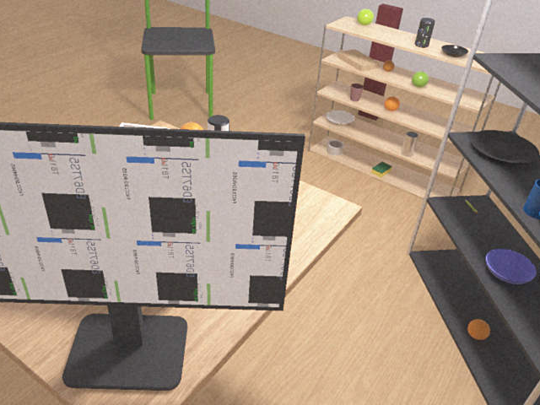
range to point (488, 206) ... 2.15 m.
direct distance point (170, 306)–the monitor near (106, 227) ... 0.20 m.
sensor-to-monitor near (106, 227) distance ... 0.79 m.
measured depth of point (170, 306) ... 0.90 m.
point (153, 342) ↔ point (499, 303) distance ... 1.23 m.
